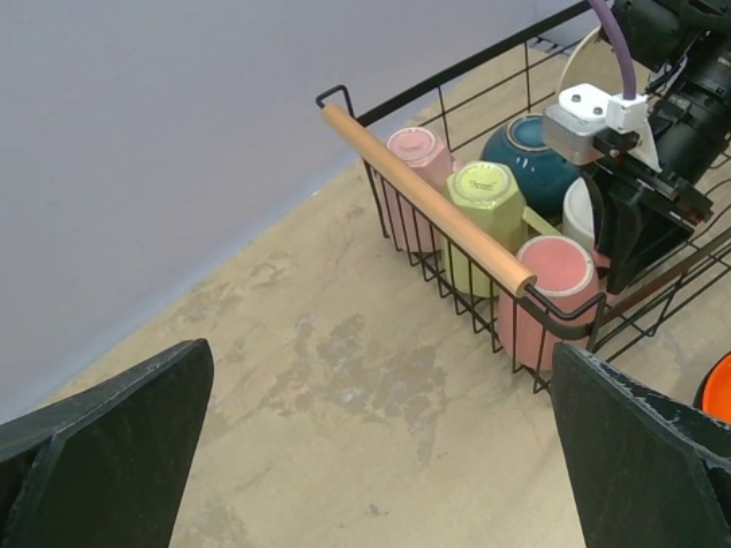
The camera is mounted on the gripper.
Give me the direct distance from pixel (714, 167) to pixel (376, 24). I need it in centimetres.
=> Just about 42.7 cm.
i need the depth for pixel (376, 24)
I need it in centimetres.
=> 69.3 cm or so.
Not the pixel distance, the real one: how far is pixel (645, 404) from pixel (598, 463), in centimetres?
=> ~1.9 cm
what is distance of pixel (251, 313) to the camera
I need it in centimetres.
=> About 63.0 cm.
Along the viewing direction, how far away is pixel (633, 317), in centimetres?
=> Looks like 50.9 cm.
